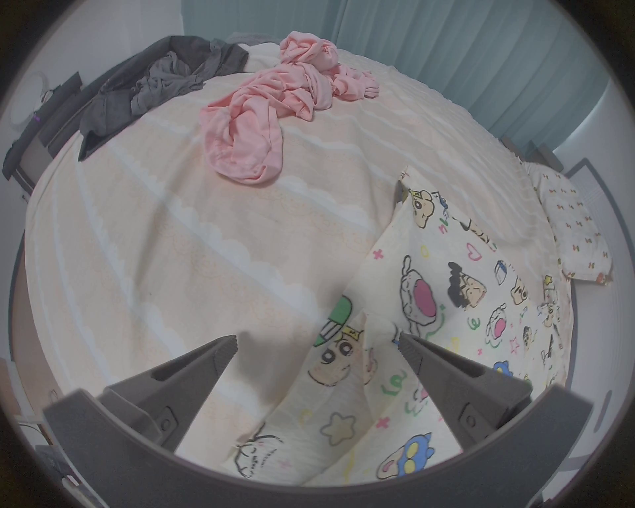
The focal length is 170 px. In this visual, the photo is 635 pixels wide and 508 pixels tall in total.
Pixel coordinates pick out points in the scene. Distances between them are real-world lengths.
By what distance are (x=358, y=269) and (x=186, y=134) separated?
256 mm

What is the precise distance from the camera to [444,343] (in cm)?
10.9

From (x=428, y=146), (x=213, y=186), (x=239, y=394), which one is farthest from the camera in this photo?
(x=428, y=146)

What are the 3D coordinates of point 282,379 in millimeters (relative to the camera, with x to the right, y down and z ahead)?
(-21, 80, 94)

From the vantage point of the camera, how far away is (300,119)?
0.193 m

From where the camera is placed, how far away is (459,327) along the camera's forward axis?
0.381 ft

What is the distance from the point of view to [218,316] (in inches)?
3.99

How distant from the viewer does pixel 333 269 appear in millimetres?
120

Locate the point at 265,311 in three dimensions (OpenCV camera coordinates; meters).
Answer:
(-0.034, 0.038, 0.107)

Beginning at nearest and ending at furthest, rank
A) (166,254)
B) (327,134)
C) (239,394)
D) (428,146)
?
(239,394) < (166,254) < (327,134) < (428,146)

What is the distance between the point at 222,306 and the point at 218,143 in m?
0.154

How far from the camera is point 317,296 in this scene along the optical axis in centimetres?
11.4

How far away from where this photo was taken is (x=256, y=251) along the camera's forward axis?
12.0 cm

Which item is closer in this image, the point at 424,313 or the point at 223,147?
the point at 424,313

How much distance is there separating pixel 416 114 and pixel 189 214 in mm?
415

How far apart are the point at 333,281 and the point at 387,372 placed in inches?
2.84

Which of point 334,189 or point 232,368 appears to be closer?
point 232,368

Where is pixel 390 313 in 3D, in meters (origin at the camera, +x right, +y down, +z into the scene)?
(0.050, 0.039, 0.106)

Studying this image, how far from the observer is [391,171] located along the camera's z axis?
172mm

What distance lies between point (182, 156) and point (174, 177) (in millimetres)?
33

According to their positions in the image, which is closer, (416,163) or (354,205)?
(354,205)

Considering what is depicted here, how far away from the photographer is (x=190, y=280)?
10.5cm

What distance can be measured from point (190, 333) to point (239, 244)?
7.2 cm
